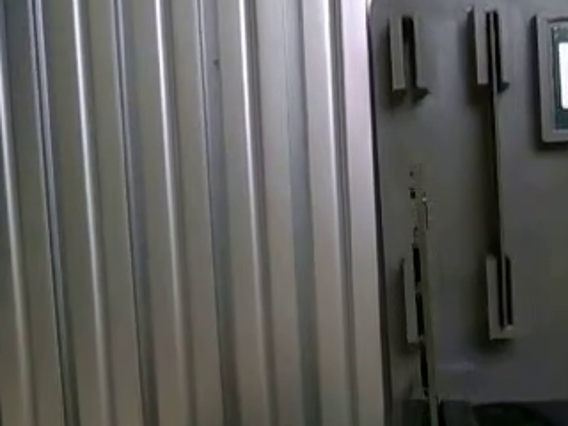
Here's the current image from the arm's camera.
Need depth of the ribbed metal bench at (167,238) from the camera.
The camera is 348 mm from the ribbed metal bench at (167,238).

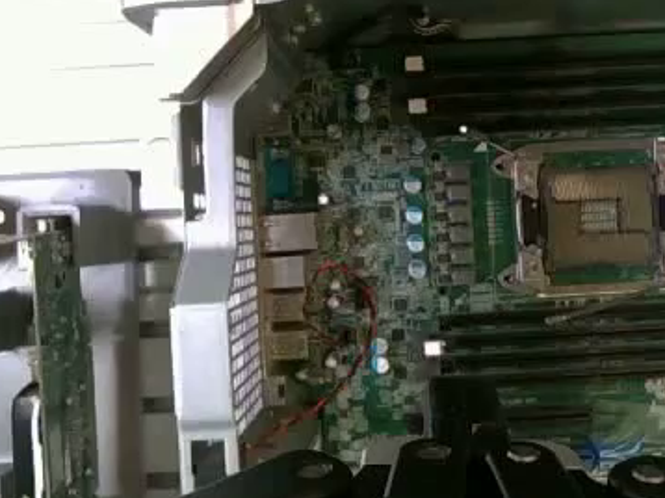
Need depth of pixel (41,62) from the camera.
The camera is 406 mm from pixel (41,62).

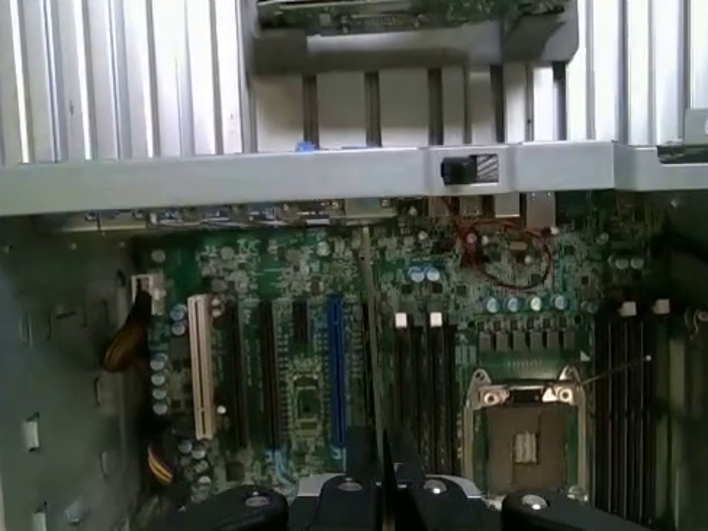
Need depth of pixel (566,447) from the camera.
The camera is 361 mm from pixel (566,447).

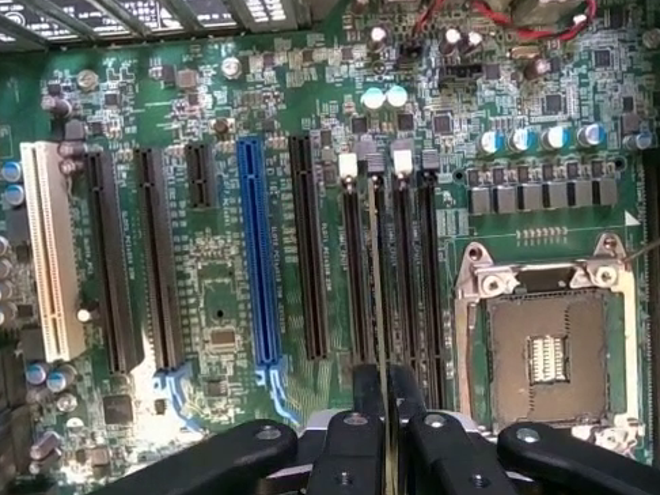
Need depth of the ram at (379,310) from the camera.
The camera is 215 mm from the ram at (379,310).

